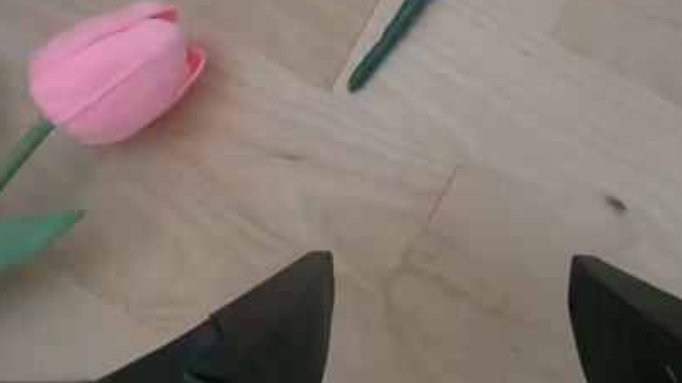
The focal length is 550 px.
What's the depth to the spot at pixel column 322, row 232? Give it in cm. 17
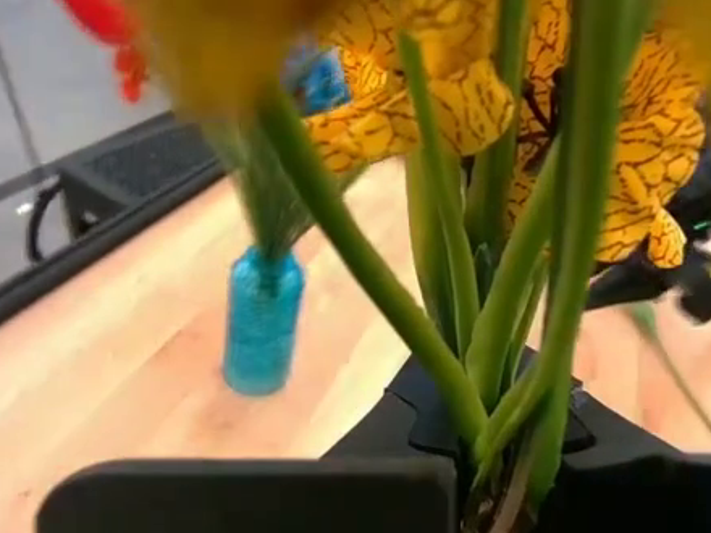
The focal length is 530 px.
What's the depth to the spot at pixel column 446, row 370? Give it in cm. 7
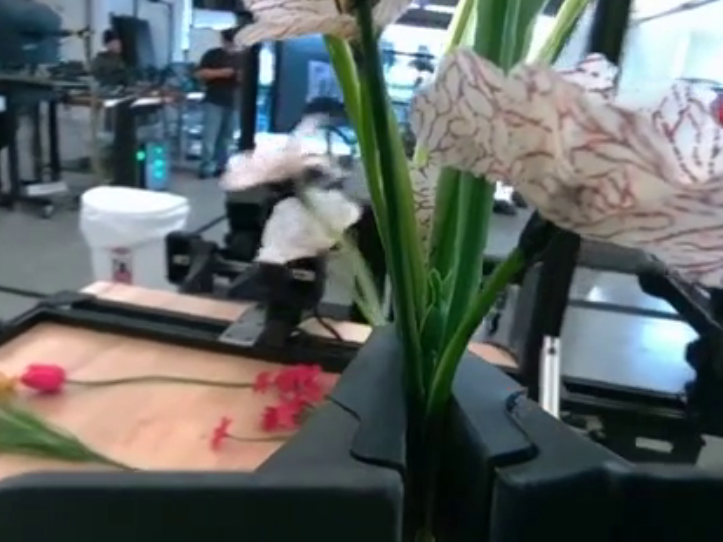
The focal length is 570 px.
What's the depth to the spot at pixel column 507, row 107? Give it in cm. 7
